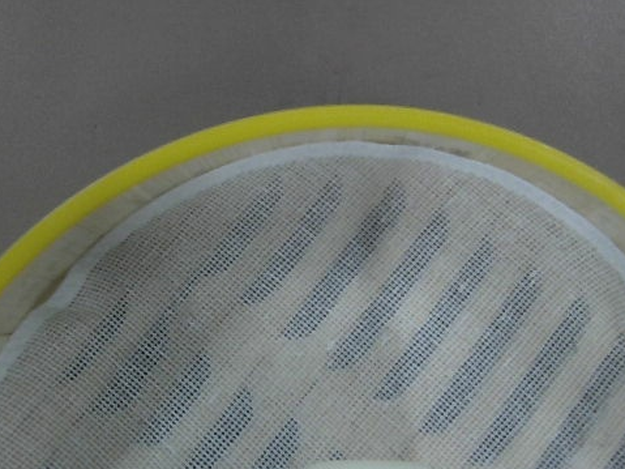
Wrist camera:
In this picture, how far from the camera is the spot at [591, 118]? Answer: about 21.0 cm
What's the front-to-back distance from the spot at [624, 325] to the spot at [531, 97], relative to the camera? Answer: about 4.3 cm
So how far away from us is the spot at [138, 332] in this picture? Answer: about 17.4 cm
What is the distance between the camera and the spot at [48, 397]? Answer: about 16.5 cm
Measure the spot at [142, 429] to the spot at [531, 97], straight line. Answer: about 16.6 cm
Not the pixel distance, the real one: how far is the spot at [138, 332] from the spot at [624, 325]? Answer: about 13.7 cm
